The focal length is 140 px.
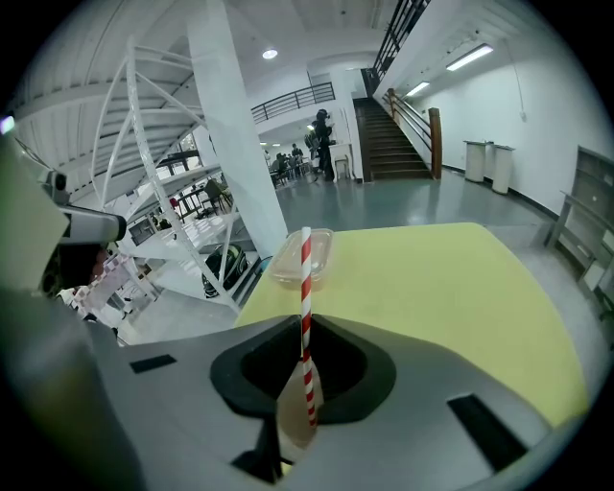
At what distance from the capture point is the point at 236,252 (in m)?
1.151

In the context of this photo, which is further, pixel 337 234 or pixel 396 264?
pixel 337 234

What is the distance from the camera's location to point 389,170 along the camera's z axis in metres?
2.498

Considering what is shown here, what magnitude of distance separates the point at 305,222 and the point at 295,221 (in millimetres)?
176

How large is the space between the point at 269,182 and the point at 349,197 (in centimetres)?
132.2

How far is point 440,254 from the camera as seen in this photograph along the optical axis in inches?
10.39

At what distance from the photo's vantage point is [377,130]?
10.023 feet

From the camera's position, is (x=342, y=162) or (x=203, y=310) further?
(x=342, y=162)

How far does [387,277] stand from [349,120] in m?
3.187

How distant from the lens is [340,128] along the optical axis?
9.689 feet

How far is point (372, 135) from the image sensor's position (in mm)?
3009

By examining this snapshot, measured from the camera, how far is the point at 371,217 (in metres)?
1.349

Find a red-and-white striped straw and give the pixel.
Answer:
[305,297]

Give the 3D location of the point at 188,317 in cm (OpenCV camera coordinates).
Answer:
(-108.2, 67.6, 105.1)

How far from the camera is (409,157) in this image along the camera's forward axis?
244.7cm

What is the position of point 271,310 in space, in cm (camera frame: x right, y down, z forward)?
(-6.6, 12.6, 26.3)

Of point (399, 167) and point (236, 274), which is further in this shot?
point (399, 167)

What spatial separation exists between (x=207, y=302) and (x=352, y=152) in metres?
3.367
